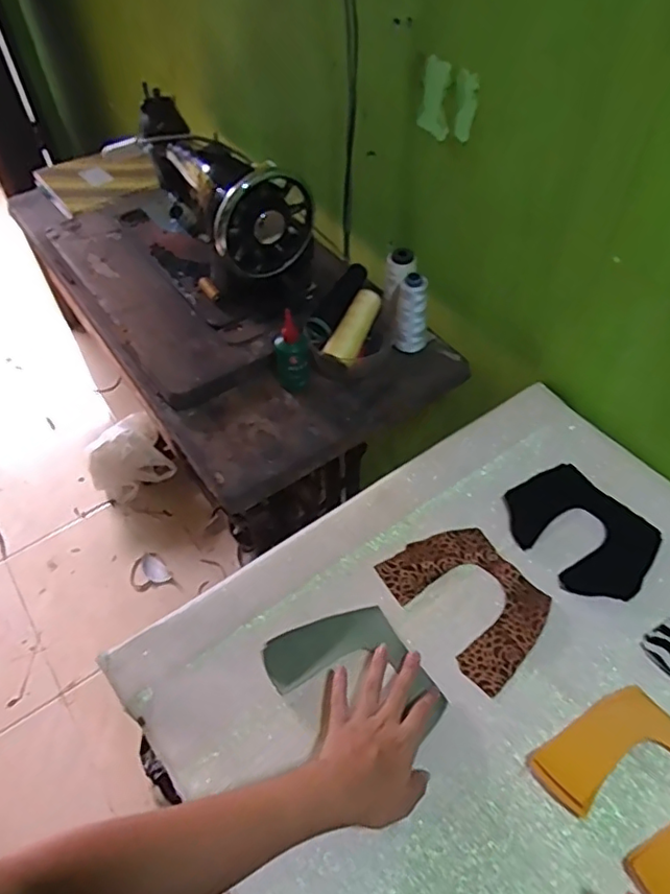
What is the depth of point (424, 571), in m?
0.626
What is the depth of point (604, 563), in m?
0.668
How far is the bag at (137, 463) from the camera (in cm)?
156.1
